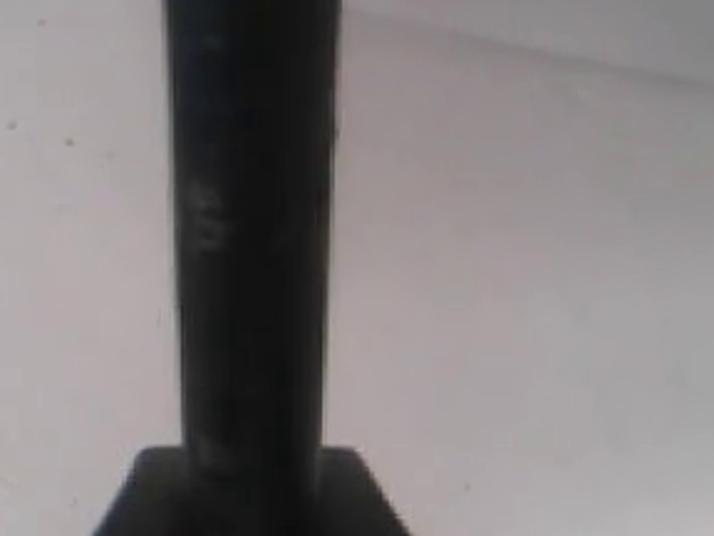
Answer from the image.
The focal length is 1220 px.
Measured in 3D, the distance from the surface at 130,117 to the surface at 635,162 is 5.8 cm.
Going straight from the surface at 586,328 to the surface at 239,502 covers 4.8 cm.
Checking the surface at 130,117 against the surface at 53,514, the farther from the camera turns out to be the surface at 53,514.
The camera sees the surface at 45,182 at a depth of 15.4 cm.
